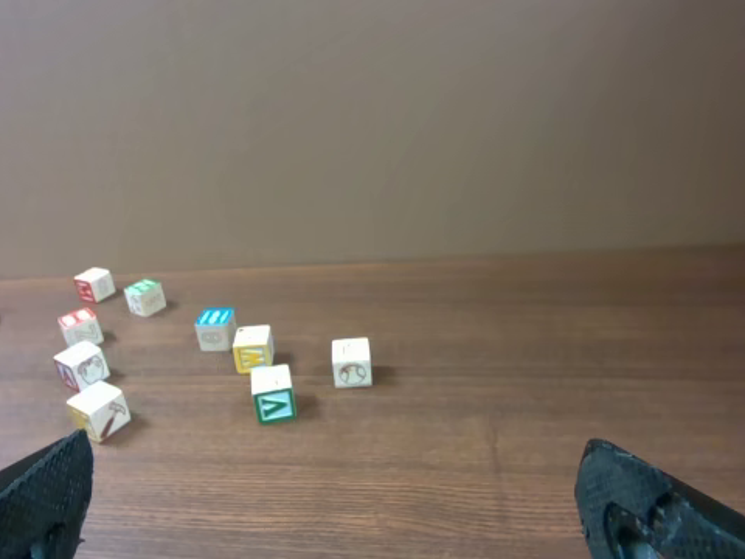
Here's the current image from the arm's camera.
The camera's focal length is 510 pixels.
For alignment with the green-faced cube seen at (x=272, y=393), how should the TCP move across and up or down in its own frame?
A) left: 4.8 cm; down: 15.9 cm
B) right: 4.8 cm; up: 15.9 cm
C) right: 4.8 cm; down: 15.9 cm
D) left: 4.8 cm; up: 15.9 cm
A
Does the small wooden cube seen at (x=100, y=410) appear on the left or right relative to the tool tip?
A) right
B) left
B
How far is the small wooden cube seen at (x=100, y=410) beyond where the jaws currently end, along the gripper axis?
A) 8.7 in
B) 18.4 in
A
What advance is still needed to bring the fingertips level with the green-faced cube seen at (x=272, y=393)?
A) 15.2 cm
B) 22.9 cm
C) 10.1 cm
B
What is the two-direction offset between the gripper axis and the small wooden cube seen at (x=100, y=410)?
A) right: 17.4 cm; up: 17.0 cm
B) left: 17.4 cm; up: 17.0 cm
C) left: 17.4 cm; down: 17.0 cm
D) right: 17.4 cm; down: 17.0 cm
C
